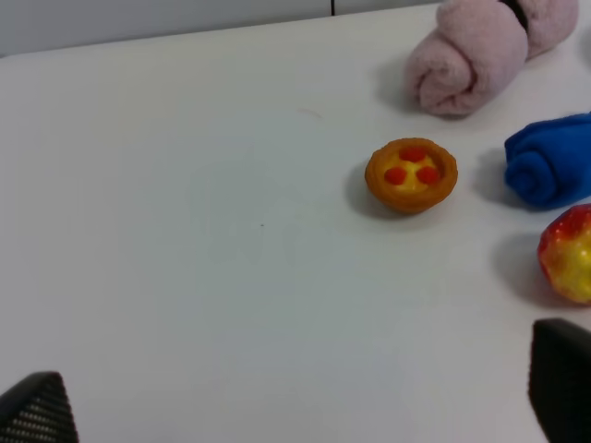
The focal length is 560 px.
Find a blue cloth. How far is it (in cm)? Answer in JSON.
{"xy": [550, 161], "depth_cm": 42.4}
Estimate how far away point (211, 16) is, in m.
0.666
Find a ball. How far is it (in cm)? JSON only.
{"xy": [568, 254], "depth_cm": 37.6}
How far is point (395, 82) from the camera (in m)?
0.584
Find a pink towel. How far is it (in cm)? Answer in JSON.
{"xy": [481, 50], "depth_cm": 47.6}
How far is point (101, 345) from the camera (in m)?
0.416
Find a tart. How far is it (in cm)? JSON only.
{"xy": [412, 173], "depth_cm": 45.8}
